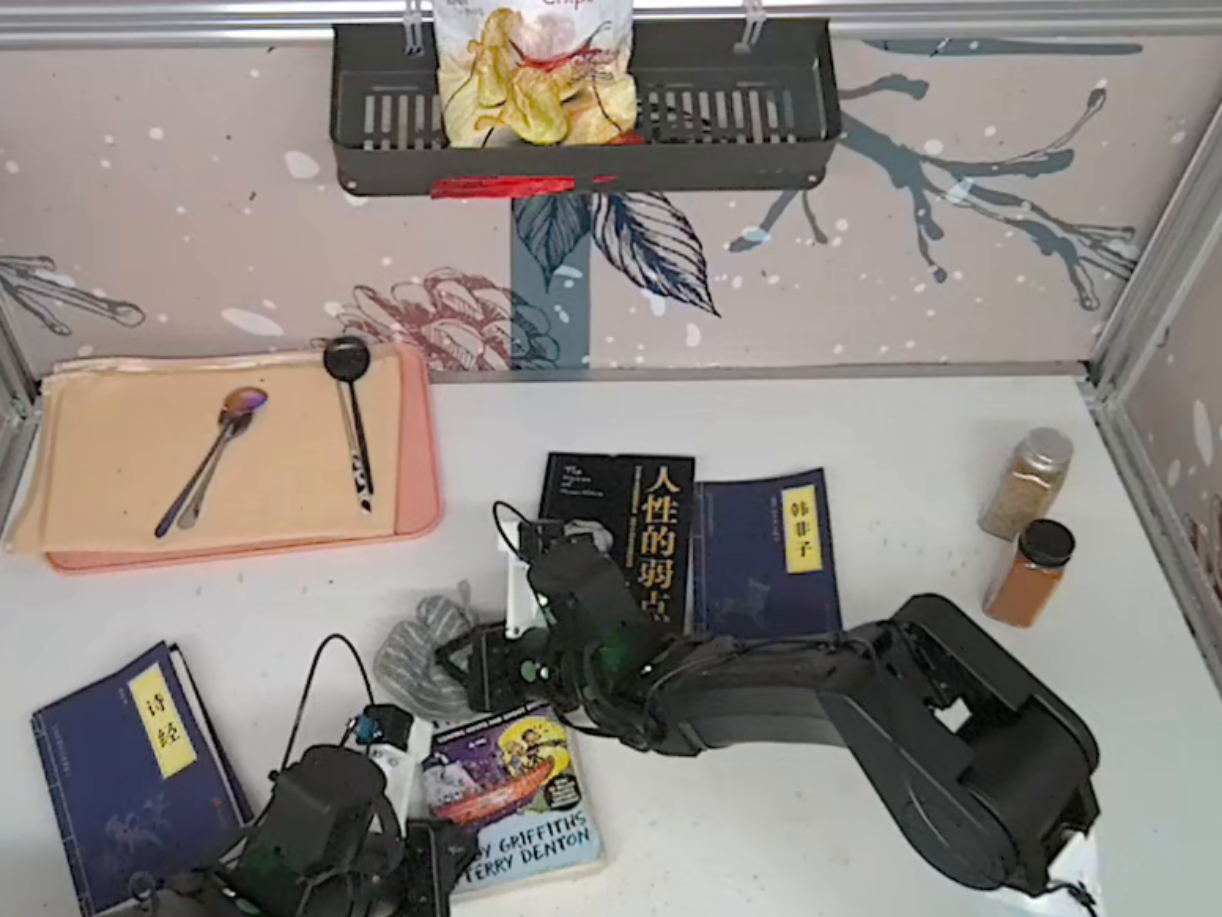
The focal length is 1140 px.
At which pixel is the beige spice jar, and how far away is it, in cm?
(1027, 482), 103.4 cm
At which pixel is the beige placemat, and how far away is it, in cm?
(194, 449), 116.4 cm
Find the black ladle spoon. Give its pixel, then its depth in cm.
(347, 360), 124.4 cm
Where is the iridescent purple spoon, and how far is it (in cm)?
(240, 404), 120.4 cm
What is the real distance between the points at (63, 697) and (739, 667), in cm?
58.7
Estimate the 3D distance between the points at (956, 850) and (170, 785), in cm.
60.0
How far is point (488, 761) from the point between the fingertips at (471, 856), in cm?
7.9
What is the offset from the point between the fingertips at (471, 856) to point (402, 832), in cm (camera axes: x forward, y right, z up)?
-8.5, -4.5, 4.5
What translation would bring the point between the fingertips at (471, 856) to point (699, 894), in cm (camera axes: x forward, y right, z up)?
0.3, 17.6, -3.0
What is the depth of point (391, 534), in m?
1.087
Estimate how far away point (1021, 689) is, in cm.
58.9
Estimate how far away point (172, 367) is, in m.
1.228
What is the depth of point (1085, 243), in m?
1.197
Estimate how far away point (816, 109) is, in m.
0.939
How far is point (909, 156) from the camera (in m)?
1.119
